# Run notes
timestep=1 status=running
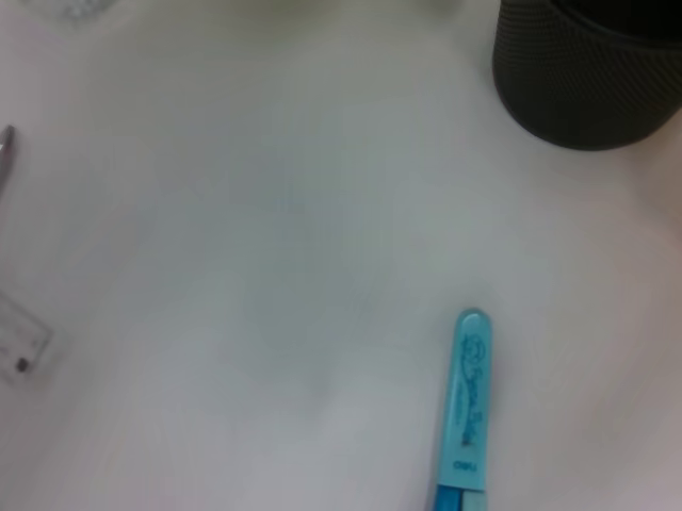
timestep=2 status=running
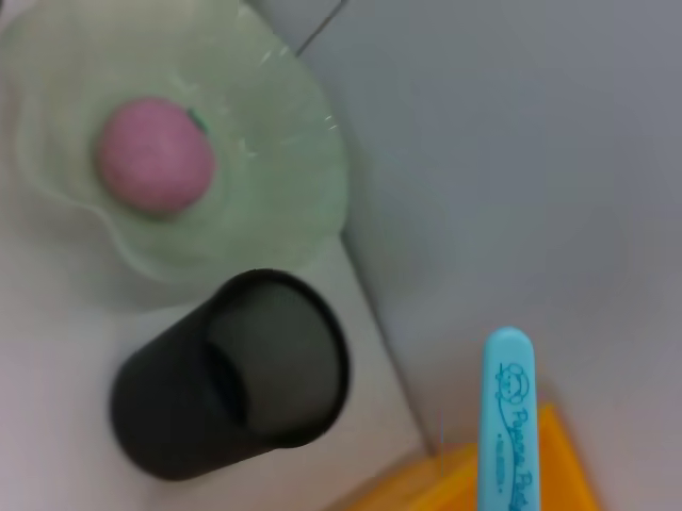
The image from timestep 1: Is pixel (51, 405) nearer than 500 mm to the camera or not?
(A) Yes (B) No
(A) Yes
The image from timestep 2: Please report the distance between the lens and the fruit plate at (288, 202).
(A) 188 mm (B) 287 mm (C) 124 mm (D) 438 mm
(D) 438 mm
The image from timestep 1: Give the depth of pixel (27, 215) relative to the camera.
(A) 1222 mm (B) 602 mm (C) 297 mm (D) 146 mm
(C) 297 mm
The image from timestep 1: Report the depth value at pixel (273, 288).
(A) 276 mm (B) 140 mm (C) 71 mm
(A) 276 mm
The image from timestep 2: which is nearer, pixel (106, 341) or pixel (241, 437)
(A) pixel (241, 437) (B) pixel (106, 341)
(A) pixel (241, 437)
